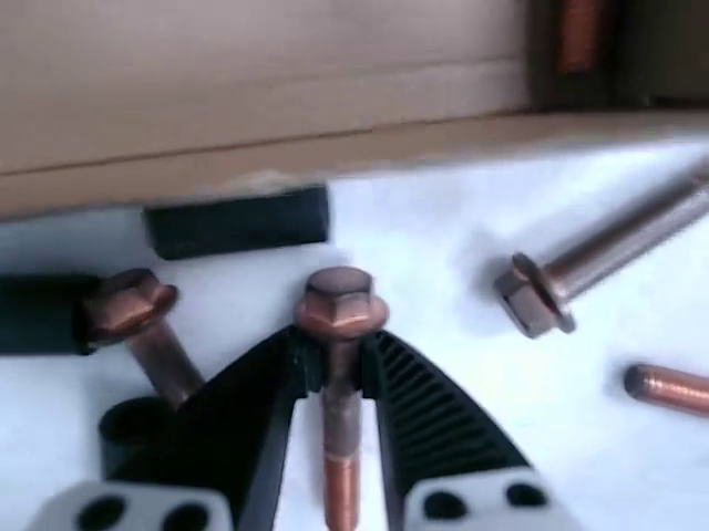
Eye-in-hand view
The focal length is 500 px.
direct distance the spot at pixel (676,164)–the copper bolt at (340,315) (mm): 87
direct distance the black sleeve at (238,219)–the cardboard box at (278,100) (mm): 28
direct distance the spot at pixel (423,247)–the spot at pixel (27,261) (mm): 97
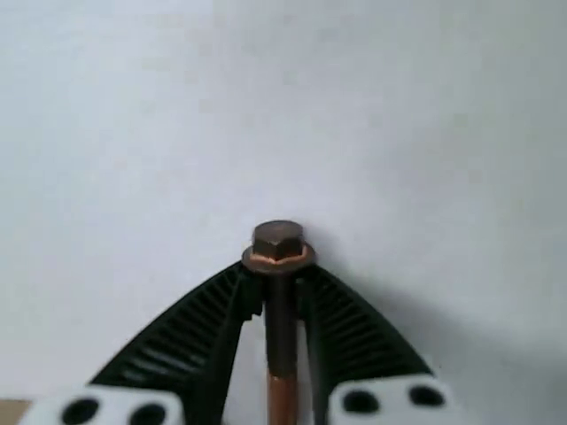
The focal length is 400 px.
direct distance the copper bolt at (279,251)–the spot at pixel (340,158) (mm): 35
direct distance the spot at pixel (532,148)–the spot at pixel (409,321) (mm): 63
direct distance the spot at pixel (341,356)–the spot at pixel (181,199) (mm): 90
